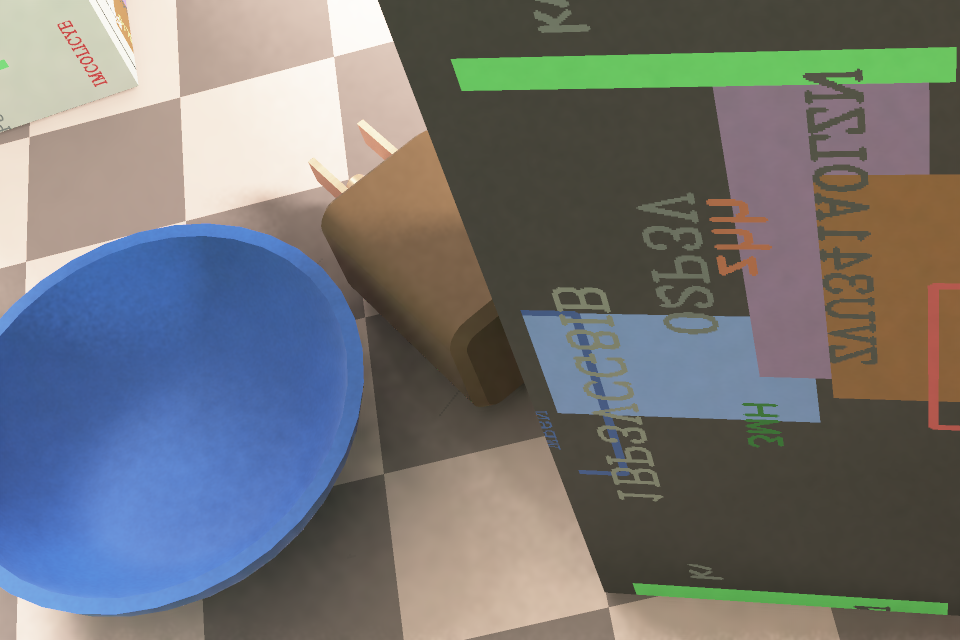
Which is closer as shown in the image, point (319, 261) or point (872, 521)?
point (872, 521)

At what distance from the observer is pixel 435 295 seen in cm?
30.3

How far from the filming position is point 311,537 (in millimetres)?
313

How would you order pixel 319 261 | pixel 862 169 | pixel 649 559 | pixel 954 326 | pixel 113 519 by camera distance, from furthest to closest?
pixel 319 261
pixel 113 519
pixel 649 559
pixel 954 326
pixel 862 169

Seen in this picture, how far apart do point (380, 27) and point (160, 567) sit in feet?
0.453

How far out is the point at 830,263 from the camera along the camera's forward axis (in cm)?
19.9

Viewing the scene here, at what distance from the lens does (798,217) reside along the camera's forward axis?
19.2 cm

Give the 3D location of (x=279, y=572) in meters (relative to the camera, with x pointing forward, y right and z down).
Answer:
(0.310, -0.037, 0.047)

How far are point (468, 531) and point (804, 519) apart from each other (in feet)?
0.237

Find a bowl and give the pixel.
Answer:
[169,417]

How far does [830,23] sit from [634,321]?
2.41 inches

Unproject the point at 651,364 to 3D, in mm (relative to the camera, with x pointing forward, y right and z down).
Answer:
(225, 23, 6)

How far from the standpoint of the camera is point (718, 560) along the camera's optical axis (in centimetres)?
27.4

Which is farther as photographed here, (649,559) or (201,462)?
(201,462)

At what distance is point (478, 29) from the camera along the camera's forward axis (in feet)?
0.572

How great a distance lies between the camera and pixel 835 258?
198mm

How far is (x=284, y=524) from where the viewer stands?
28.7 centimetres
